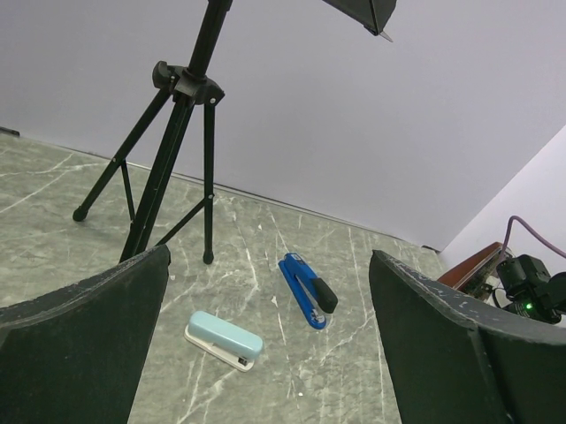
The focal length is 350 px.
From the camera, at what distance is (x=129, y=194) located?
19.16 inches

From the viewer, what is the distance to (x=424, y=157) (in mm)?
857

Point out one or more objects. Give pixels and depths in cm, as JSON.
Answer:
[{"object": "pale blue stapler", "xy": [224, 339], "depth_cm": 45.1}]

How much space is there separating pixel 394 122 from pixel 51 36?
0.682 metres

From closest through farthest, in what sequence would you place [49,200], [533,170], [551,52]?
1. [49,200]
2. [551,52]
3. [533,170]

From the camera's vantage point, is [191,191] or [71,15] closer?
[71,15]

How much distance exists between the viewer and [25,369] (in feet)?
0.220

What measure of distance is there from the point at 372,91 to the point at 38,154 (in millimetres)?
661

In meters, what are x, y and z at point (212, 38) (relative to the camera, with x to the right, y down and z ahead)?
(-0.068, -0.173, 0.339)

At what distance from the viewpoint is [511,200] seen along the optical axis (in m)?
0.924

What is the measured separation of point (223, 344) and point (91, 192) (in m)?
0.290

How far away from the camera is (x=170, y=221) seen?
0.641m

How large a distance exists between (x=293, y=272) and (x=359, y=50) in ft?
1.477

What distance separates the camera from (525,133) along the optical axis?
847 mm

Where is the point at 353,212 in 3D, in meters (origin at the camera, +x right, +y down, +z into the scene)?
(0.194, -0.005, 0.941)

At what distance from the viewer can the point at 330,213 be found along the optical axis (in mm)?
932

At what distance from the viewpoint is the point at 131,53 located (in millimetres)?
603

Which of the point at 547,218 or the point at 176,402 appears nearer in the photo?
the point at 176,402
